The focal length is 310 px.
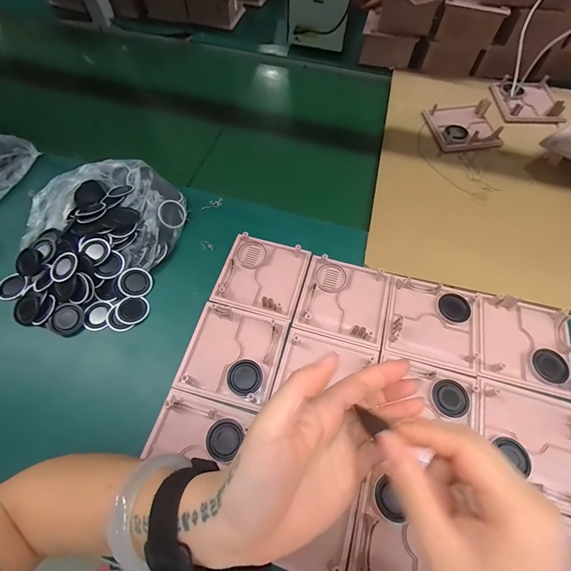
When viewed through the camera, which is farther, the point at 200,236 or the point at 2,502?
the point at 200,236

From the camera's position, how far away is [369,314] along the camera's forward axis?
389 mm

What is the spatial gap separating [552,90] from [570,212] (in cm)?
30.5

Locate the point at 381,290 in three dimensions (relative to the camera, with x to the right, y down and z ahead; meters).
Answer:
(0.125, 0.006, 0.404)

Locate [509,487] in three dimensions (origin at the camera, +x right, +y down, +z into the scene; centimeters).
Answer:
(11.0, 9.9, 15.2)

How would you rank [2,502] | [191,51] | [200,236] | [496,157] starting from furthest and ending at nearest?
[191,51]
[496,157]
[200,236]
[2,502]

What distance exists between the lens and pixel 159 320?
0.396m

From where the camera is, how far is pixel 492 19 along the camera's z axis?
56.4 centimetres

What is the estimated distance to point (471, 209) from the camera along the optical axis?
1.519 feet

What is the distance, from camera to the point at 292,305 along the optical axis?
0.392 m

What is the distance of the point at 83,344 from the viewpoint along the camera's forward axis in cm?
38.4

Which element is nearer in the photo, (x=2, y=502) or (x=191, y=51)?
(x=2, y=502)

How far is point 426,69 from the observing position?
63.6cm

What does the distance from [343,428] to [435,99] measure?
640 mm

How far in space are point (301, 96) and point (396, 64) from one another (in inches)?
8.42

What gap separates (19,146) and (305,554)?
0.682m

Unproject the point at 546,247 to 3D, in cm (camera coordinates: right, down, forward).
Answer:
(36.6, -5.3, 43.4)

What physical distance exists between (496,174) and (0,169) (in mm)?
787

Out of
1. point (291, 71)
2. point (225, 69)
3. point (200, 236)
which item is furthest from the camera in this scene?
point (225, 69)

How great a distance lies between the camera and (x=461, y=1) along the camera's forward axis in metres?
0.552

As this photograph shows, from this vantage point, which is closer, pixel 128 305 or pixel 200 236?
pixel 128 305

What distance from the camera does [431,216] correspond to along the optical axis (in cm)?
45.7

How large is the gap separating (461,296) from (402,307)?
7.5 centimetres
